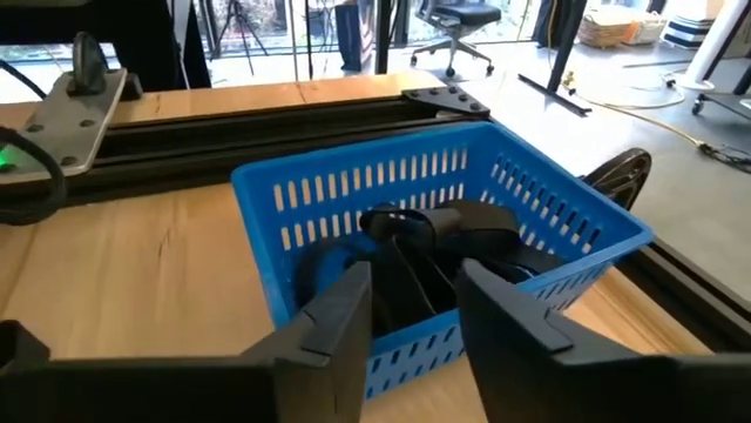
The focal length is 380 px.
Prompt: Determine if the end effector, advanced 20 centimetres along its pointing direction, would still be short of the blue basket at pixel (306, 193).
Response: No

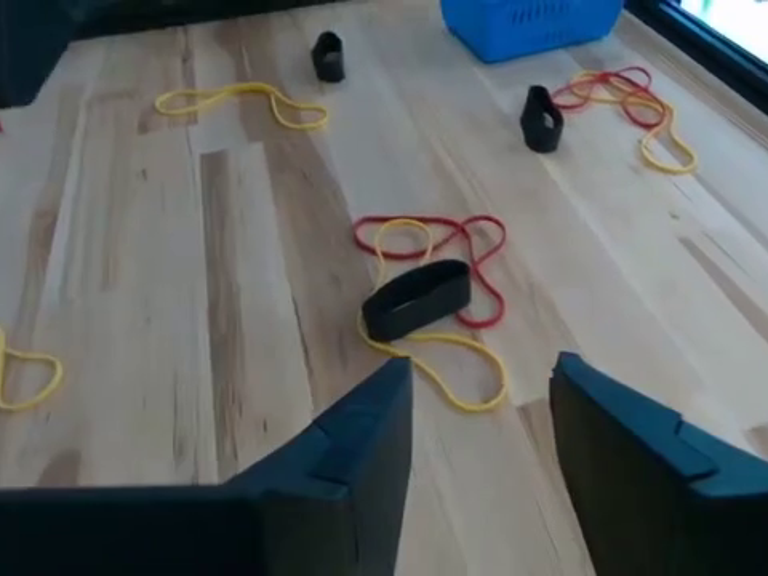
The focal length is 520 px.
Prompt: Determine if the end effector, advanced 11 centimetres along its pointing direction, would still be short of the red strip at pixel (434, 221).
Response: Yes

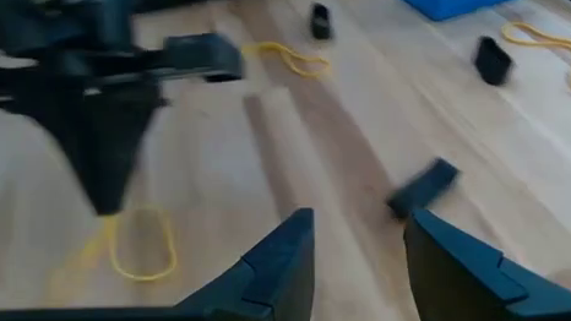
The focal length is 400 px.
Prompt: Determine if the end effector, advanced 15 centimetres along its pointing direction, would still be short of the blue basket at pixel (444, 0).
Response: Yes

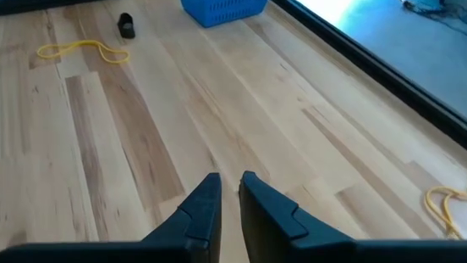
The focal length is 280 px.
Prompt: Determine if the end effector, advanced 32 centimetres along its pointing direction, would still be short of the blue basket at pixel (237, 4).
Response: Yes

